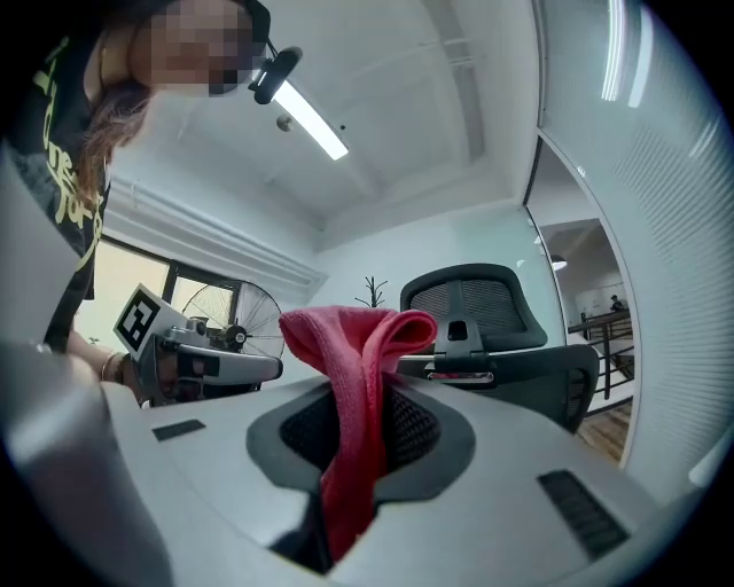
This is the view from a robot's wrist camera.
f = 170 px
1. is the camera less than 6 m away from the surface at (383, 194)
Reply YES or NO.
YES.
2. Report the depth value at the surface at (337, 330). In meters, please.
The camera is 0.10 m from the surface at (337, 330).
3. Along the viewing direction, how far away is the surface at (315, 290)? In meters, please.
About 2.77 m.
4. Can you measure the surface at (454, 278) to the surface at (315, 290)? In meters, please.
2.63 m
